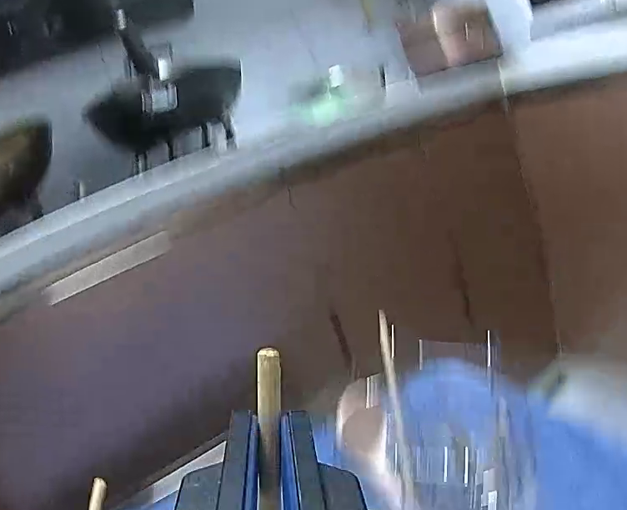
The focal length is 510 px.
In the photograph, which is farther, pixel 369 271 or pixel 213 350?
pixel 369 271

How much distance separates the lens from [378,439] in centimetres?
34.9

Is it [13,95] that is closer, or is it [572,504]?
[572,504]

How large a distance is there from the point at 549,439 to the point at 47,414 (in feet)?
1.895

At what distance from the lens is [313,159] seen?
77.5cm

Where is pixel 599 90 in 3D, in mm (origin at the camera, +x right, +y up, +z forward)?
(564, 329, 862)

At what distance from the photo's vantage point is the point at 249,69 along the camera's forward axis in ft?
4.433

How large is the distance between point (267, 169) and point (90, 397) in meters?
0.395

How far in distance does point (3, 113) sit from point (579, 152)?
1273mm

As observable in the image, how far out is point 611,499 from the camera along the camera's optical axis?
33.4 centimetres

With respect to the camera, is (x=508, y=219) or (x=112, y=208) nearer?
(x=112, y=208)

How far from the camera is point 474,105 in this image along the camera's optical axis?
39.06 inches

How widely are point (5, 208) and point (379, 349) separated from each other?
684 mm

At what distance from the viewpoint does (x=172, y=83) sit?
822mm

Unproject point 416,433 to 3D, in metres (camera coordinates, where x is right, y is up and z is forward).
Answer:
(0.070, -0.117, 0.323)

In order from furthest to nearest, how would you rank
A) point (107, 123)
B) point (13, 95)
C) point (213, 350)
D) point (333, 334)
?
point (13, 95)
point (107, 123)
point (333, 334)
point (213, 350)

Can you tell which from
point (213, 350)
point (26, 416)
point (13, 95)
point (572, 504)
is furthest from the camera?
point (13, 95)

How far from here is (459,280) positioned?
965mm

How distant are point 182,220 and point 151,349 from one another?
17.4cm

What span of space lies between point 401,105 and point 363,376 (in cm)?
46.9

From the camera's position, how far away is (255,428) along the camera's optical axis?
107 millimetres

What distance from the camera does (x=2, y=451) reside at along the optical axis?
20.71 inches

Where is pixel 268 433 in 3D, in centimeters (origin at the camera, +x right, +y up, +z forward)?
(-0.9, -3.9, 10.8)
